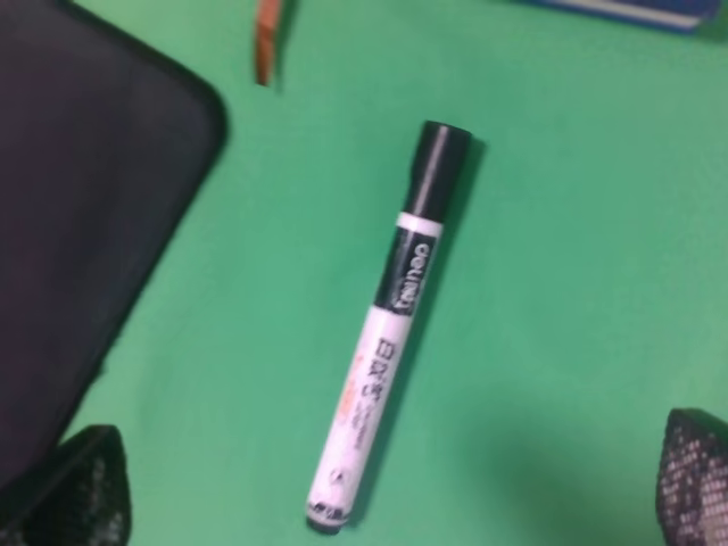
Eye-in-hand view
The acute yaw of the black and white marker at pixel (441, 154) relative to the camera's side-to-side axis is 73 degrees.
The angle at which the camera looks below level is 83 degrees.
